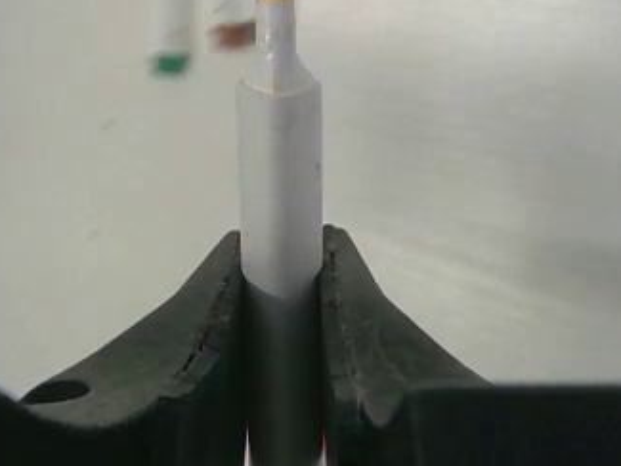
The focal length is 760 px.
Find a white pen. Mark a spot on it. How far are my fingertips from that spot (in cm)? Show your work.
Where the fingertips would meet: at (288, 248), depth: about 14.9 cm
White pen: at (279, 92), depth: about 10.6 cm
Forward = object depth - fingertip depth = 10.6 - 14.9 = -4.3 cm
Right of the fingertips: about 0.0 cm
Down from the fingertips: about -2.7 cm
Distance = sqrt(forward^2 + right^2 + down^2) = sqrt((-4.3)^2 + 0.0^2 + (-2.7)^2) = 5.1 cm
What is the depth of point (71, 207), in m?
0.294
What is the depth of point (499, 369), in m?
0.220
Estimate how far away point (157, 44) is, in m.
0.267
